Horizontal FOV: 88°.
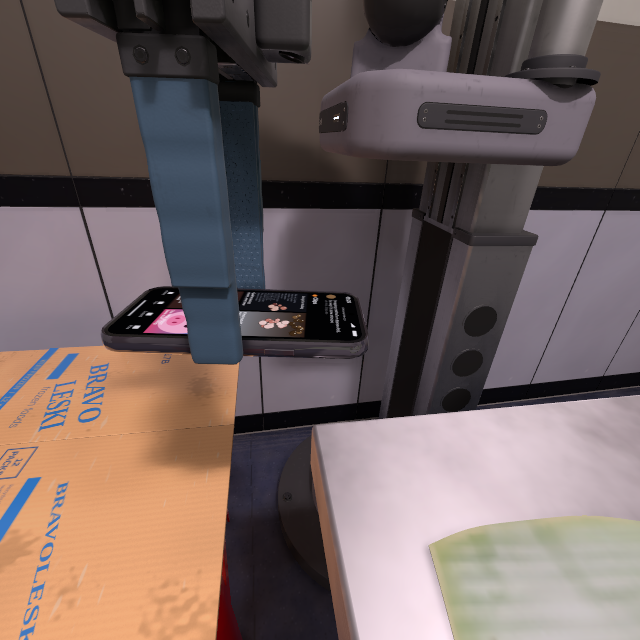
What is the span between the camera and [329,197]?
0.801 meters

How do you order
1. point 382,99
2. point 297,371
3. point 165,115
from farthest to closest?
1. point 297,371
2. point 382,99
3. point 165,115

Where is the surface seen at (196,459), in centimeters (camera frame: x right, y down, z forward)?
(-17.9, 20.2, 48.1)

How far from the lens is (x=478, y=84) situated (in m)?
0.325

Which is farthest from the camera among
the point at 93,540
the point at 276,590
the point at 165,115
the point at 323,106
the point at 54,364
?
the point at 276,590

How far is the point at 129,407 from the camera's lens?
567 millimetres

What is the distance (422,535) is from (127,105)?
0.829 m

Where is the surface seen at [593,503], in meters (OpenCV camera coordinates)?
(0.133, 0.089, 0.161)

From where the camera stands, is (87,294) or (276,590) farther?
(87,294)

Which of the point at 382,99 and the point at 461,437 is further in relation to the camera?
the point at 382,99

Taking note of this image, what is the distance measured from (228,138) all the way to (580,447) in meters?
0.271

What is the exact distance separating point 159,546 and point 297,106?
79.0 centimetres

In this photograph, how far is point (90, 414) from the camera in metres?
0.549

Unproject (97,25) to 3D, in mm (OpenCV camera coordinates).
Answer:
(-65, -87, 98)

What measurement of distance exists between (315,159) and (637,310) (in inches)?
50.55

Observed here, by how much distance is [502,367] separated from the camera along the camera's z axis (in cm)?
120.3

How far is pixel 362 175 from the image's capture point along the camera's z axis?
793mm

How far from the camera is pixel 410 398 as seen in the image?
70.9 cm

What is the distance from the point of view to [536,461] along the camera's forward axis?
0.596ft

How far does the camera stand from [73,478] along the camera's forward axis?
0.447 meters

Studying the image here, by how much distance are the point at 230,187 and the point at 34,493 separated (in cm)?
48.9

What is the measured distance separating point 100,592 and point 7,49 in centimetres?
84.8

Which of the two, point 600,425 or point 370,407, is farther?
point 370,407
